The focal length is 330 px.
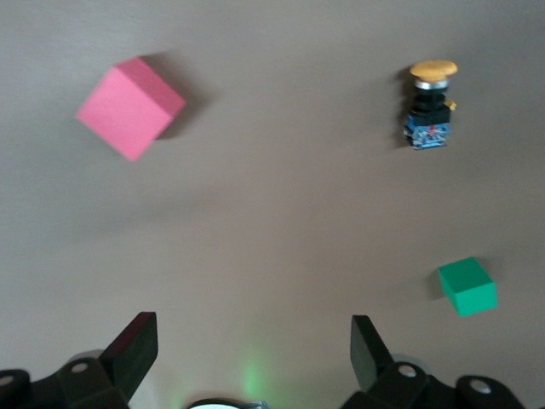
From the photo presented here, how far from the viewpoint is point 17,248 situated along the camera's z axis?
1.374 feet

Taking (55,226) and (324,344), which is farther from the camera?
(324,344)

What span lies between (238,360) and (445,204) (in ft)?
1.322

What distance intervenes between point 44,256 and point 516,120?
58.7 centimetres

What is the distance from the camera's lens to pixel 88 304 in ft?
1.559

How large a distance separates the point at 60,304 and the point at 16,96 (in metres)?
0.297

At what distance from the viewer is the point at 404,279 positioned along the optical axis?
1.530ft

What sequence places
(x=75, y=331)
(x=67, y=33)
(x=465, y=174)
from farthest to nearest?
(x=75, y=331) → (x=465, y=174) → (x=67, y=33)

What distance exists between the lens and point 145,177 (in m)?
0.373

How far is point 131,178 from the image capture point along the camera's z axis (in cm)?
37.2

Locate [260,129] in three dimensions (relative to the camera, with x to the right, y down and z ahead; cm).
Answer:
(-1.6, -8.3, 34.7)

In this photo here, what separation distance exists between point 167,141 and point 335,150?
0.181 metres

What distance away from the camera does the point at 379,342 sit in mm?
124

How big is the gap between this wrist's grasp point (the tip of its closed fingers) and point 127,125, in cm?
21.4

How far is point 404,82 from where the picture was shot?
328mm

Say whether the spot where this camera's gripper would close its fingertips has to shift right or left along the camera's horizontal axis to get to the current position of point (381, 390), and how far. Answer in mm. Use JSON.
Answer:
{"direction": "right", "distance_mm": 41}

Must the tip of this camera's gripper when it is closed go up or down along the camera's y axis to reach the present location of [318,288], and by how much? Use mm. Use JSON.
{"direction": "down", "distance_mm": 52}

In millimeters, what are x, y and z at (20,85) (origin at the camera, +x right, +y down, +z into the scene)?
(-247, -119, 318)

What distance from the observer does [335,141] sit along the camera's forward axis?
357 mm

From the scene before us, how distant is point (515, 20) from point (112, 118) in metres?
0.374

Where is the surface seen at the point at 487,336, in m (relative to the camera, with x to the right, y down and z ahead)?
(0.350, 0.211, 0.539)

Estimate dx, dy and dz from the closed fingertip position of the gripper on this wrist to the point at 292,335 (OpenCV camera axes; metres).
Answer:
(0.038, 0.139, 0.358)

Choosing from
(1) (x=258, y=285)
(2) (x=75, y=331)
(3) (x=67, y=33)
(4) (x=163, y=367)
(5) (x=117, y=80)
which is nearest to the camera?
(5) (x=117, y=80)

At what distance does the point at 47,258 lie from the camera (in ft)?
1.408

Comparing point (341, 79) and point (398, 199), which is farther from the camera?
point (398, 199)

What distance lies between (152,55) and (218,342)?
421 millimetres
